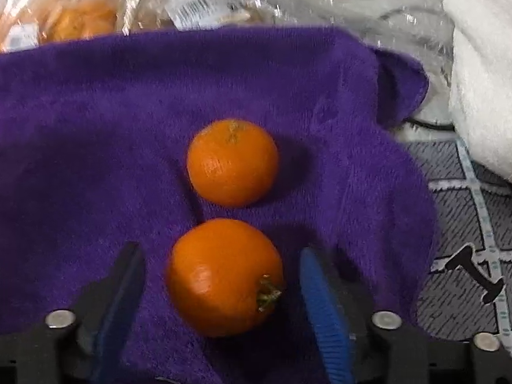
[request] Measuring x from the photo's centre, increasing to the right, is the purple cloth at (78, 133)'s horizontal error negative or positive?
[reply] negative
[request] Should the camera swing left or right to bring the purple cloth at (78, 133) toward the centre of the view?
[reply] left
